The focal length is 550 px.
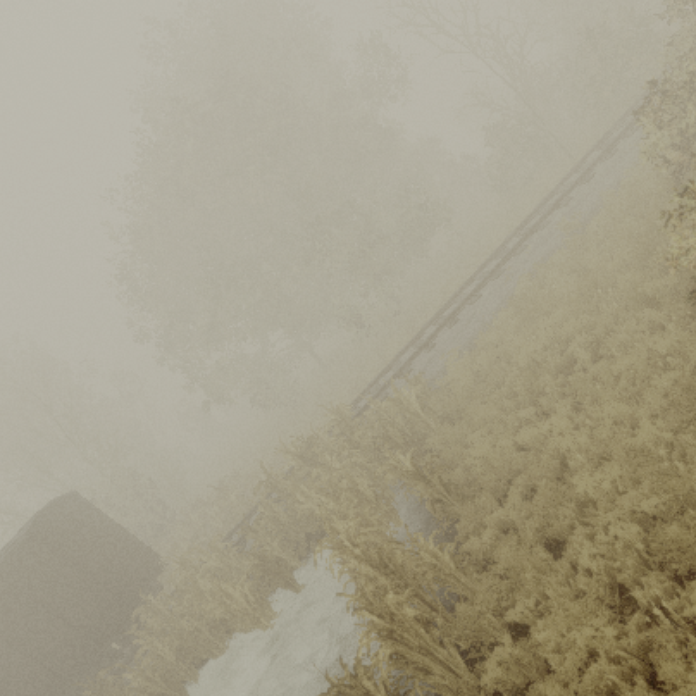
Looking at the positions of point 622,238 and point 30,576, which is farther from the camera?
point 30,576

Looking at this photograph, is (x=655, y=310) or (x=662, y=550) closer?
(x=662, y=550)

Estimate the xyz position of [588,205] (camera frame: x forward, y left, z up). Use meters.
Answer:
(15.49, -6.99, 4.10)

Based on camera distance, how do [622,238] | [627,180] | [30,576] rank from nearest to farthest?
[622,238], [627,180], [30,576]

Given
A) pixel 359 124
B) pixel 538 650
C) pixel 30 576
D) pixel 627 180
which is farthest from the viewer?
pixel 359 124

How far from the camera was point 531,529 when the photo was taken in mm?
7447

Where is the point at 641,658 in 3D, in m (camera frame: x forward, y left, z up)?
(5.02, -2.84, -3.00)

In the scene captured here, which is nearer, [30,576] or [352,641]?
[352,641]

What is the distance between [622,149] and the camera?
16.3m

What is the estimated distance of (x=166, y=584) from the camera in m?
20.0

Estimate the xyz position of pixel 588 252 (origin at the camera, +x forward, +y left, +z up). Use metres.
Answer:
(12.71, -5.75, 2.26)

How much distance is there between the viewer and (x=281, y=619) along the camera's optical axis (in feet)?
42.2

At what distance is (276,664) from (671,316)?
1018cm

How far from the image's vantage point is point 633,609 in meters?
5.61

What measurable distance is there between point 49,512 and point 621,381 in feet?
53.5

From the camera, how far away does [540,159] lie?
25.0 m

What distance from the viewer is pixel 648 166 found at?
549 inches

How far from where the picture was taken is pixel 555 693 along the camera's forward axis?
16.3 ft

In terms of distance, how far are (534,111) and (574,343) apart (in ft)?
51.4

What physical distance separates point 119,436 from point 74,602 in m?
26.6

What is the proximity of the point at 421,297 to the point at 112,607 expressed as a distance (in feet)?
52.3

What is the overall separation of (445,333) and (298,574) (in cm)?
792
